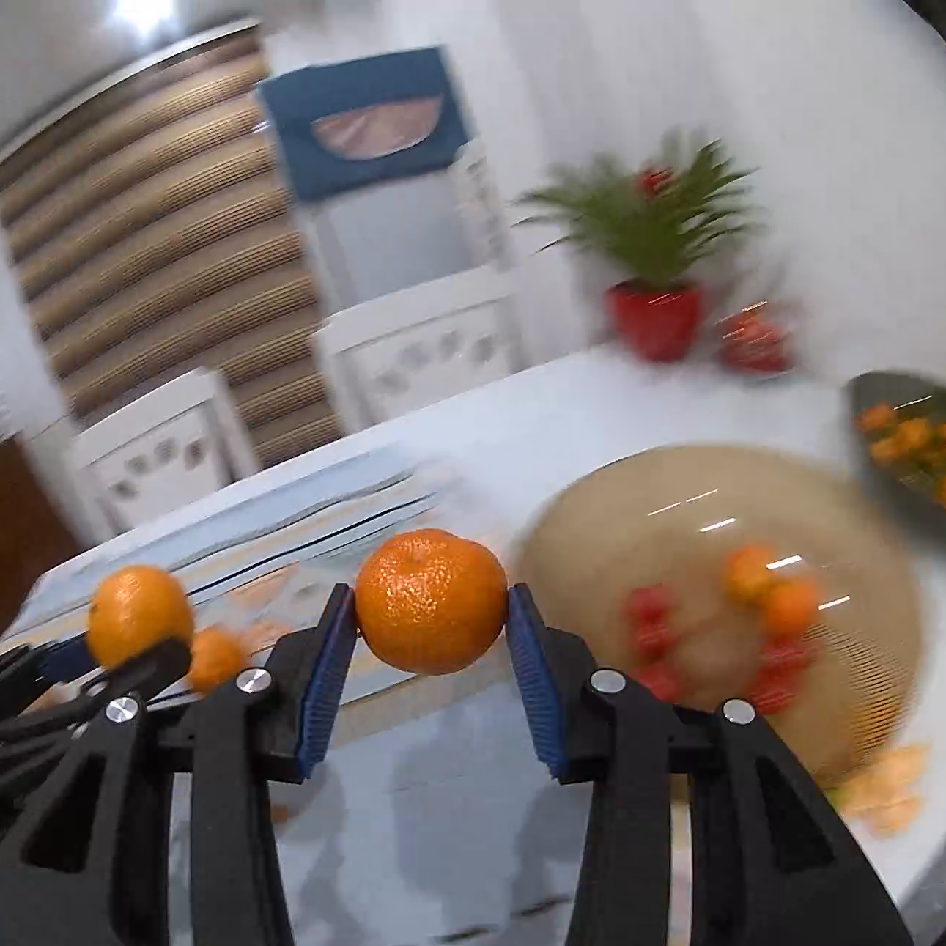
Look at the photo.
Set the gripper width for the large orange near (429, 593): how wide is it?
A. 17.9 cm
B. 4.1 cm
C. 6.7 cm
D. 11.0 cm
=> B.
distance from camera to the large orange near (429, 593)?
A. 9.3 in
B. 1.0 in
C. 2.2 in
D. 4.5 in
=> D.
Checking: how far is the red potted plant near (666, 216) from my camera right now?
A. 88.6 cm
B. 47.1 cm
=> B.
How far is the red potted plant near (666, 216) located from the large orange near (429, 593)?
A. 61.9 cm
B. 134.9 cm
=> A.
